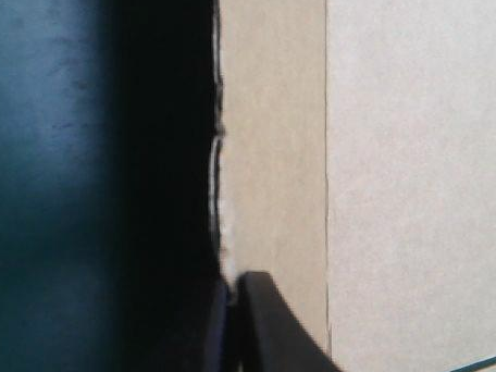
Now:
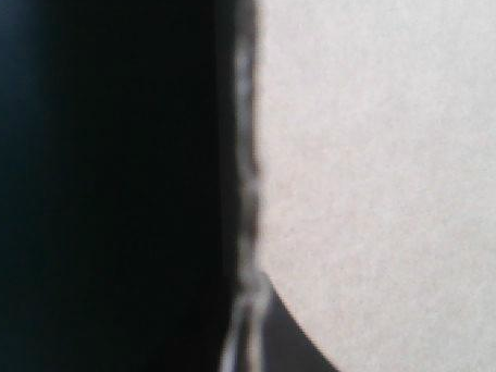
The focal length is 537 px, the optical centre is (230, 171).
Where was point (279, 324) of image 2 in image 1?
on the gripper
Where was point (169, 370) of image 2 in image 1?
on the gripper
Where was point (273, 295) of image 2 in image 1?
on the gripper
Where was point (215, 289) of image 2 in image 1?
on the gripper
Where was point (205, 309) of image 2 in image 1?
on the gripper
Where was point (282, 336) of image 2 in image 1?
on the gripper
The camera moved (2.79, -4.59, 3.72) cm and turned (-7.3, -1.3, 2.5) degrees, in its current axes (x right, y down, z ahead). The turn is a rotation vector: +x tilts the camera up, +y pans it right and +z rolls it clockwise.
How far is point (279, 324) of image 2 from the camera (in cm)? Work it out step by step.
Match in image 1: it moves with the camera, so can't triangulate
Depth: about 9.2 cm
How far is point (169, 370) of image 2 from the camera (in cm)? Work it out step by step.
Match in image 1: it moves with the camera, so can't triangulate
Depth: about 7.9 cm
